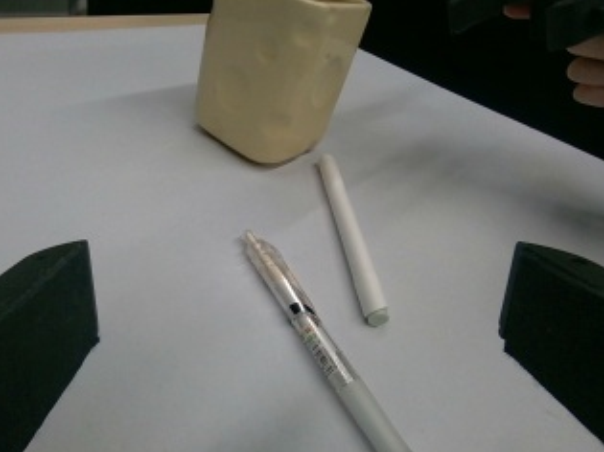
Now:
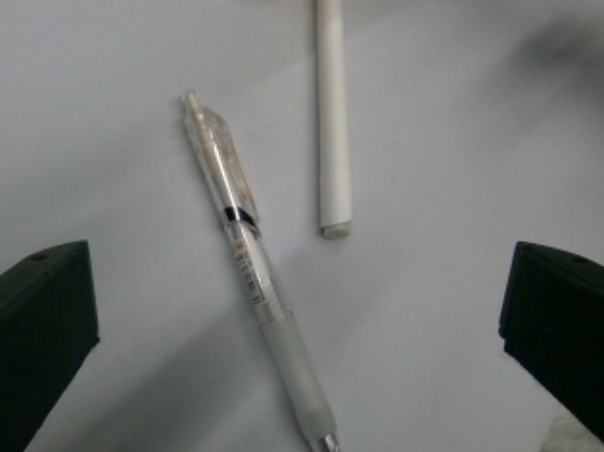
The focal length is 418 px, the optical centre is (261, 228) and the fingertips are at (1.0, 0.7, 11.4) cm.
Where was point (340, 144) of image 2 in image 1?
[364, 255]
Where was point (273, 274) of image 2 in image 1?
[338, 350]
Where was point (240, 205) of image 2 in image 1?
[302, 302]
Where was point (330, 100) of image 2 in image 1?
[348, 228]
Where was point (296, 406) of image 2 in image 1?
out of view
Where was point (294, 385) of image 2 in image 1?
[374, 433]
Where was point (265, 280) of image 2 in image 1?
[333, 354]
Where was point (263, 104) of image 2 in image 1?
[299, 237]
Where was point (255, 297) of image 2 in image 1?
[328, 368]
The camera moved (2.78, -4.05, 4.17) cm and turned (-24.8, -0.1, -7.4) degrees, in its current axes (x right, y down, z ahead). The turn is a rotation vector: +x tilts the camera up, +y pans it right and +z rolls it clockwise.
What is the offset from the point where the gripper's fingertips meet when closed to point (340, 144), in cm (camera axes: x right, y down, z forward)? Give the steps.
Same point in image 1: (364, 255)
Lens distortion: small
With the camera's turn undone = (364, 255) rotated by (24.8, 0.1, 7.4) degrees = (379, 82)
Parallax in y = 82 − 144 = -62 px
Pixels from centre = 82 − 228 = -146 px
Depth = (focal length × move down − pixels from centre × move ahead) / parallax = (418 × (-4.05) − (-146) × 4.17) / (-62) = (-1692.9 − (-608.82)) / (-62) = -1084.08 / (-62) = 17.5 cm
Right of the camera = (x − centre x) × depth / focal length = (340 − 261) × 17.5 / 418 = 3.3 cm
Down from the camera = (y − centre y) × depth / focal length = (144 − 228) × 17.5 / 418 = -3.5 cm
From the fingertips = (right, down, depth) − fingertips = (3.3, -3.5, 17.5) − (1.0, 0.7, 11.4) = (2.3, -4.2, 6.1) cm
If I closed now, would that point be between the fingertips? no
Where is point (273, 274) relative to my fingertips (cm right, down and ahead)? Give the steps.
Same point in image 1: (338, 350)
Lens distortion: small
With the camera's turn undone = (338, 350) rotated by (24.8, 0.1, 7.4) degrees = (332, 174)
Parallax in y = 174 − 274 = -100 px
Pixels from centre = 174 − 228 = -54 px
Depth = (focal length × move down − pixels from centre × move ahead) / parallax = (418 × (-4.05) − (-54) × 4.17) / (-100) = (-1692.9 − (-225.18)) / (-100) = -1467.72 / (-100) = 14.7 cm
Right of the camera = (x − centre x) × depth / focal length = (273 − 261) × 14.7 / 418 = 0.4 cm
Down from the camera = (y − centre y) × depth / focal length = (274 − 228) × 14.7 / 418 = 1.6 cm
From the fingertips = (right, down, depth) − fingertips = (0.4, 1.6, 14.7) − (1.0, 0.7, 11.4) = (-0.6, 0.9, 3.3) cm
If I closed now, would that point be between the fingertips? no
